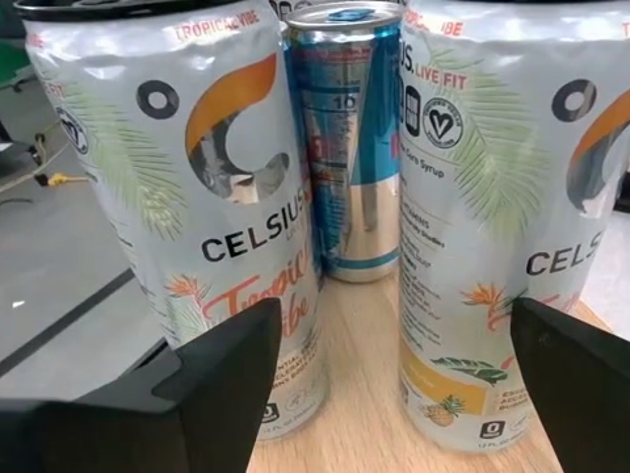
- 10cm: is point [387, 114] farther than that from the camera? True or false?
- True.
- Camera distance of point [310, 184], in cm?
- 20.9cm, roughly.
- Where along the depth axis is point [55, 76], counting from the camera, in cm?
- It's about 8.9cm away.
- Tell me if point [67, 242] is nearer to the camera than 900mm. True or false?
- False.
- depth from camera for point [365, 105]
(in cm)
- Around 17.5cm.
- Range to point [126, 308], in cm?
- The depth is 169.3cm.
